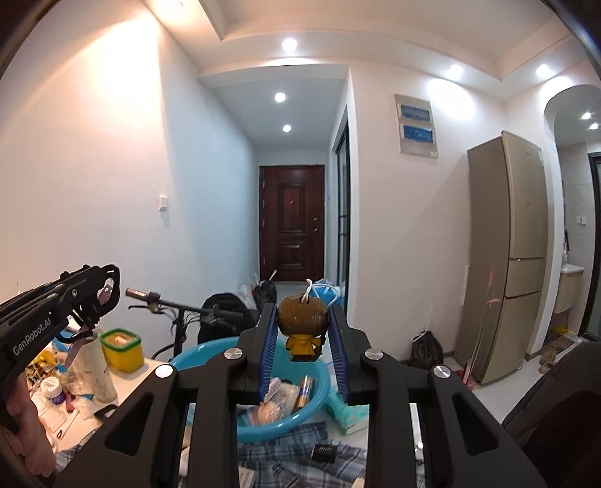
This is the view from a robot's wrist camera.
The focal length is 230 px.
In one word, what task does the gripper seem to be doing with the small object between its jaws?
Holding
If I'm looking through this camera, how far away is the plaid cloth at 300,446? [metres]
0.30 m
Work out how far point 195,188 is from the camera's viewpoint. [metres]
1.69 m
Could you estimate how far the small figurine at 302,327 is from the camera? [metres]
0.11 m
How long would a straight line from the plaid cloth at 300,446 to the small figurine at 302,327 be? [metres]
0.37 m
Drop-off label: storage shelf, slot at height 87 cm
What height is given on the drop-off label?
87 cm
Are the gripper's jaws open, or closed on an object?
closed on an object
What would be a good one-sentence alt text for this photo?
A black gripper holds a small brown and yellow object in a cluttered room with a dark door in the background.
